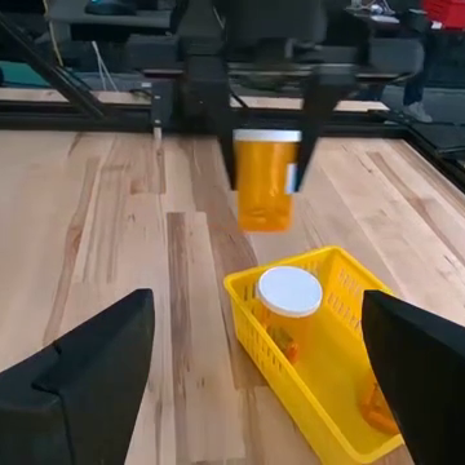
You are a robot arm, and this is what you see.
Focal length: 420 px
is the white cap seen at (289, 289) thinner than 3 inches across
yes
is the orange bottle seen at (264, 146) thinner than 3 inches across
yes
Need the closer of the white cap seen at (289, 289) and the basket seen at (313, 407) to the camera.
I'd say the basket.
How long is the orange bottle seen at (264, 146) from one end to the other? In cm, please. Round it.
close to 7 centimetres
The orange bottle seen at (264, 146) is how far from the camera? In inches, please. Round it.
11 inches from the camera.
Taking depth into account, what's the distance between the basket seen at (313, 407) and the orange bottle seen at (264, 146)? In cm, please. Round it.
roughly 16 centimetres
